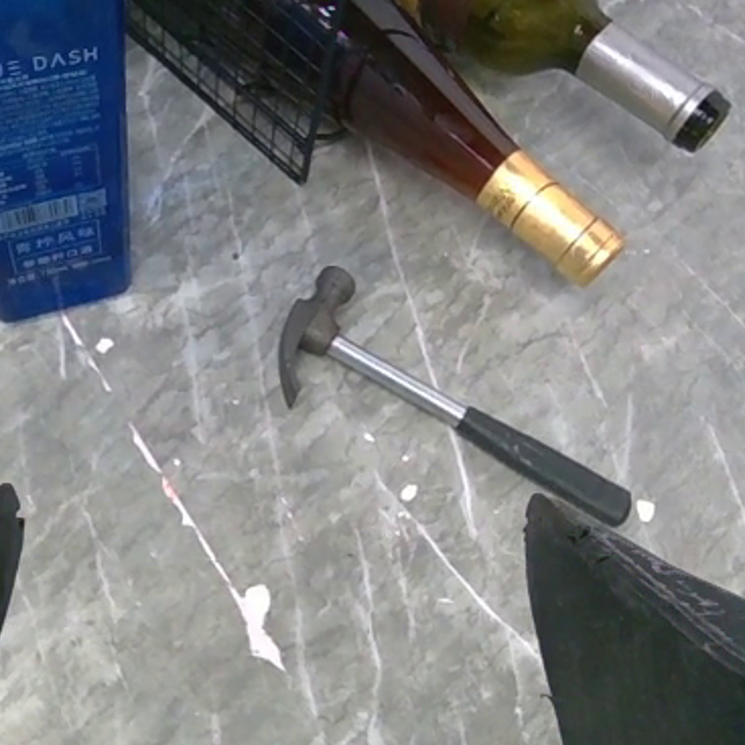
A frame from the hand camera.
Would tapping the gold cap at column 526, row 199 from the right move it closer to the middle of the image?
Yes.
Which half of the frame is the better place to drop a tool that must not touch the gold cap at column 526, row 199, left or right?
Left.
